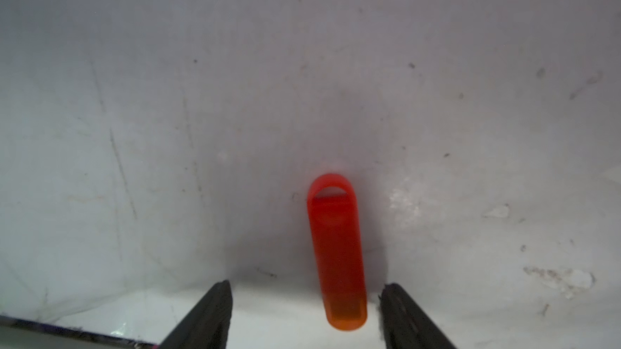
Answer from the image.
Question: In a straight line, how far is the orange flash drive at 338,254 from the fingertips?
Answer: 2.3 centimeters.

